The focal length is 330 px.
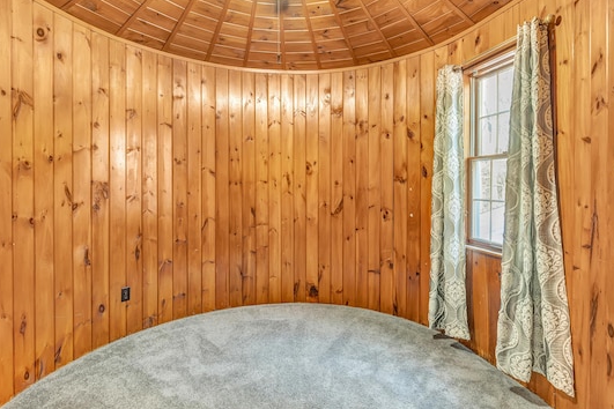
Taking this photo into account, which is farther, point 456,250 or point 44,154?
point 456,250

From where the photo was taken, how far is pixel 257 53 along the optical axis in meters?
3.06

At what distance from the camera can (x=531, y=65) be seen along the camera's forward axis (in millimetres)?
1816

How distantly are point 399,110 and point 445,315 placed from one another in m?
1.79

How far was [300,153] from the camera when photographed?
3377mm

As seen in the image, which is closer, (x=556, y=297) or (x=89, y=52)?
(x=556, y=297)

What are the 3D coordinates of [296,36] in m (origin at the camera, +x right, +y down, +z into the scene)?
(-0.09, -1.47, 2.87)

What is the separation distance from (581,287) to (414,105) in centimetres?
185

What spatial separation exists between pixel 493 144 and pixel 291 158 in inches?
71.0

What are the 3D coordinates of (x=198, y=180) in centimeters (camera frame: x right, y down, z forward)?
(-102, -22, 307)

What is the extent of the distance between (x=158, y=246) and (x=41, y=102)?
1337mm

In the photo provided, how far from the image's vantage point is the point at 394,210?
3.05 metres

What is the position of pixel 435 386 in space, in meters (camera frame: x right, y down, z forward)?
(0.77, 1.09, 1.97)

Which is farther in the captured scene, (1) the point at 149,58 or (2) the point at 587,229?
(1) the point at 149,58

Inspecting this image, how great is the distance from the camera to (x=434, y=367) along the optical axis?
2178 millimetres

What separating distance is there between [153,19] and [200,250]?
1931 mm

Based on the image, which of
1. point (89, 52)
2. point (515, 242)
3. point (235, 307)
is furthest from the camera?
point (235, 307)

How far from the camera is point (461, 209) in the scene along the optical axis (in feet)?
8.05

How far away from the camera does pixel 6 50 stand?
1831 mm

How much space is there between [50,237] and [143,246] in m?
0.72

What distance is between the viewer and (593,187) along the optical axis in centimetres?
154

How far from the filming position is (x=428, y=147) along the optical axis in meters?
2.79

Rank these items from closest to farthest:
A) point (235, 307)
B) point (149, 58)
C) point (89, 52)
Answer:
point (89, 52) < point (149, 58) < point (235, 307)
